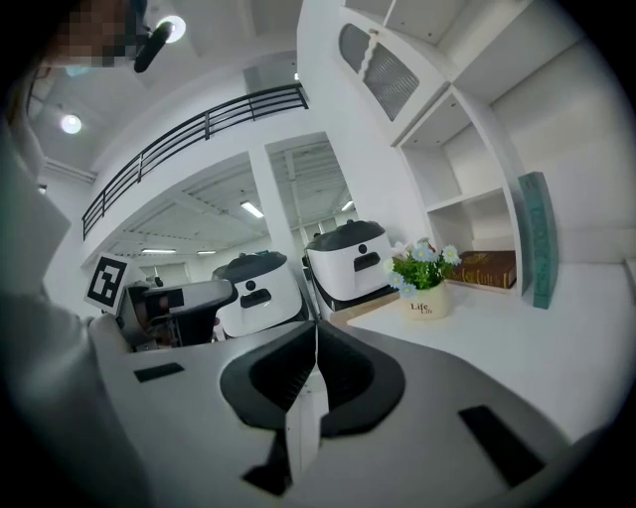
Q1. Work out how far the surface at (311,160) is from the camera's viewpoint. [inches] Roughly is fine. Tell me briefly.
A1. In this image, the depth of the surface at (311,160) is roughly 103 in.

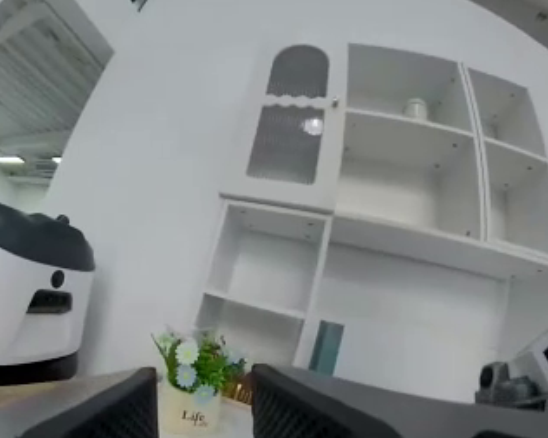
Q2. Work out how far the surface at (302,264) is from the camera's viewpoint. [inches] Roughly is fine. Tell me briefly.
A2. In this image, the depth of the surface at (302,264) is roughly 34 in.

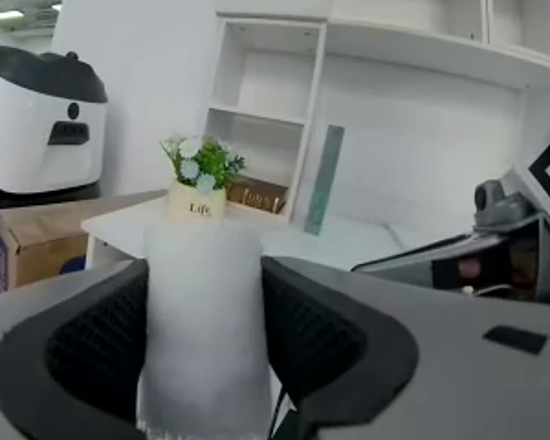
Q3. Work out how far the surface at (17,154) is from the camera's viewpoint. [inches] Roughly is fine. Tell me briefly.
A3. In this image, the depth of the surface at (17,154) is roughly 20 in.

